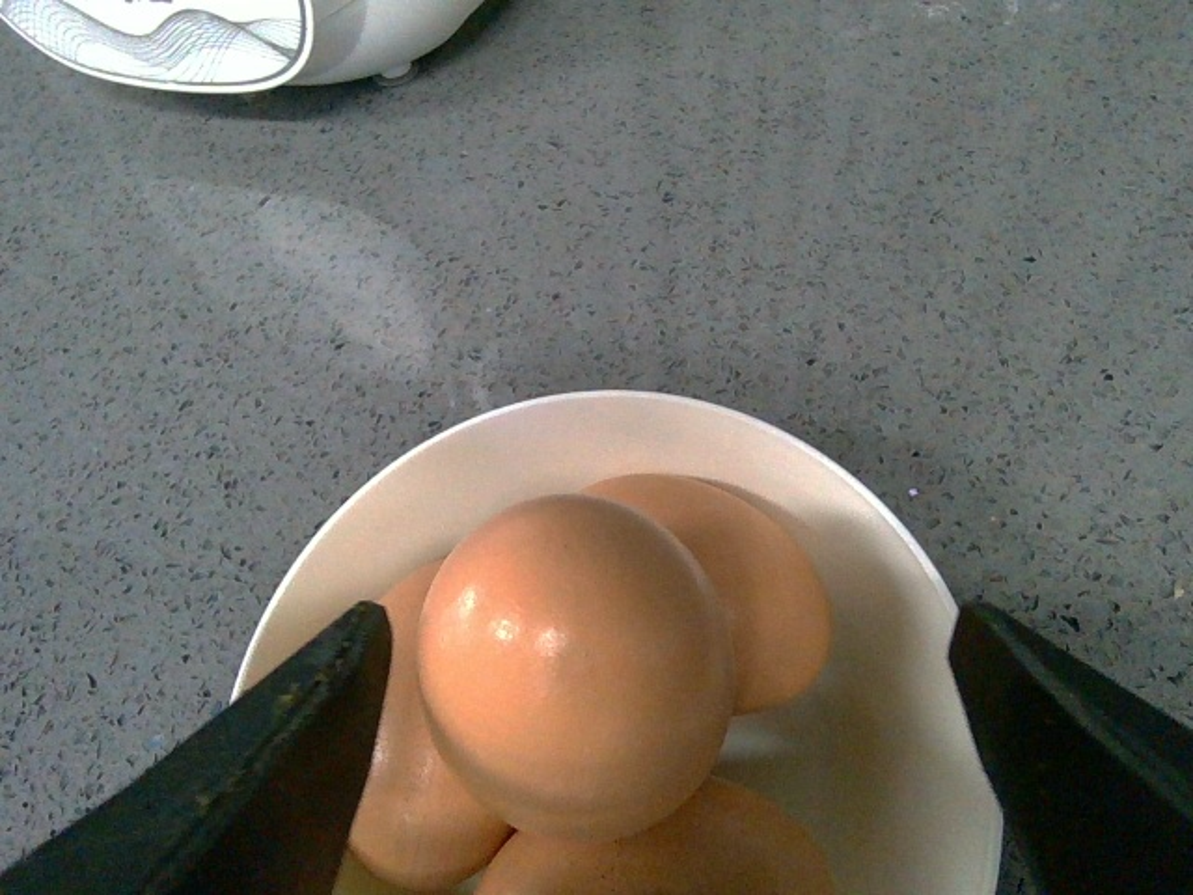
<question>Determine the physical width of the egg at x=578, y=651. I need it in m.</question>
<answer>That'd be about 0.040 meters.</answer>
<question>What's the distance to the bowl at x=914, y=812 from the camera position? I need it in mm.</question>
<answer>Estimated at 110 millimeters.</answer>
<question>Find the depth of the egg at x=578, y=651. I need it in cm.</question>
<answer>Around 8.5 centimeters.</answer>
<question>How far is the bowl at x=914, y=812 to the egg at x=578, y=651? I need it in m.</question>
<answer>About 0.063 meters, straight-line.</answer>
